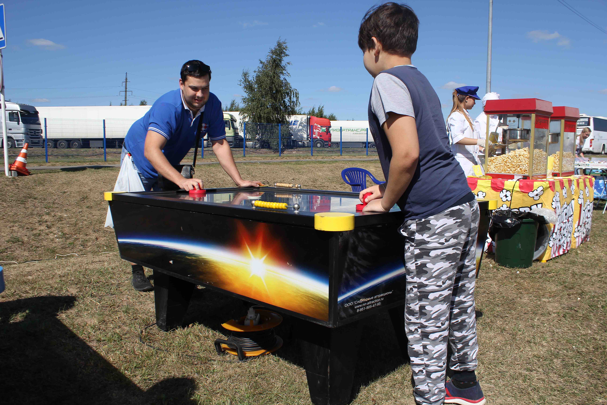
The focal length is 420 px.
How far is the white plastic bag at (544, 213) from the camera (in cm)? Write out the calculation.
Edges: (533, 208), (554, 223)
Actual size ≈ 29.3 cm
Size in pixels = √((554 - 533)² + (223 - 208)²) = 26 px
Distance from the camera = focal length × actual size / size in pixels = 420 × 29.3 / 26 = 473.3 cm
